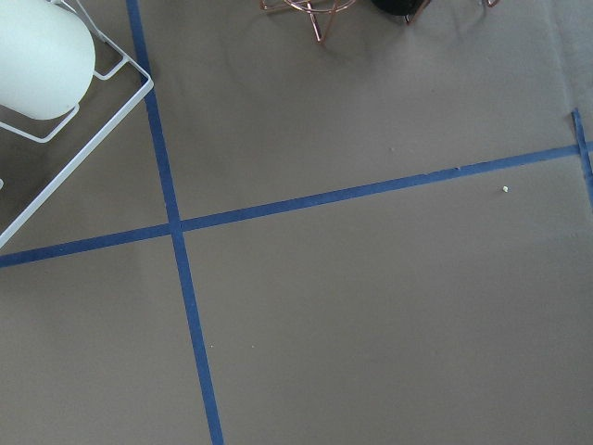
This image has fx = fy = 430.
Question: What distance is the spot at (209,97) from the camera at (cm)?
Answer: 39 cm

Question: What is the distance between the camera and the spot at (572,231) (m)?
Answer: 0.42 m

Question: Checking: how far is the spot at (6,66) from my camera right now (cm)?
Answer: 25 cm

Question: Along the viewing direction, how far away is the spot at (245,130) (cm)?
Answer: 39 cm

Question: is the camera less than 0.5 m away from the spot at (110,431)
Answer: Yes

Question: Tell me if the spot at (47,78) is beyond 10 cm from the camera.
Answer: Yes

